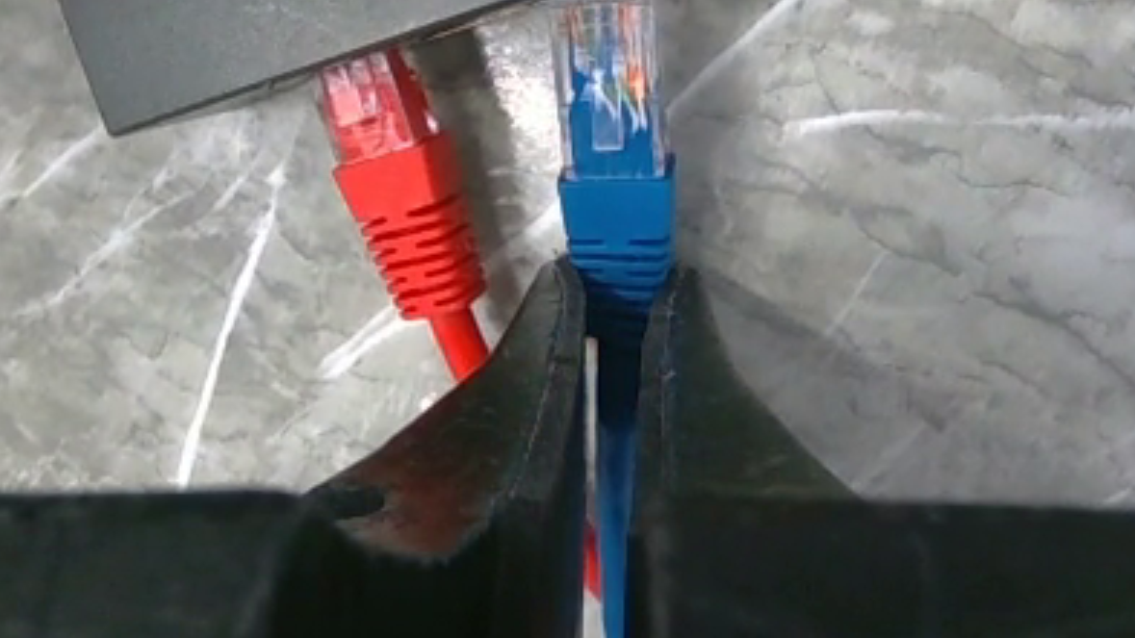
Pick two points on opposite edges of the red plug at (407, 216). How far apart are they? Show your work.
Actual span ≈ 1.3 cm
Endpoints: (365, 237), (461, 191)
Span in pixels = √((461 - 365)² + (237 - 191)²) = 106 px
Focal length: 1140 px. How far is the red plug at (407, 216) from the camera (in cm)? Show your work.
Distance from the camera = focal length × actual span / span in pixels = 1140 × 1.3 / 106 = 14.0 cm
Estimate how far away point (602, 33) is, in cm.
13.0
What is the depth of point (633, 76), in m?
0.131
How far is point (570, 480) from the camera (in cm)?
8.8
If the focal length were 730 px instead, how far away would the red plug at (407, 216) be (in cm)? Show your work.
Distance from the camera = focal length × actual span / span in pixels = 730 × 1.3 / 106 = 9.0 cm
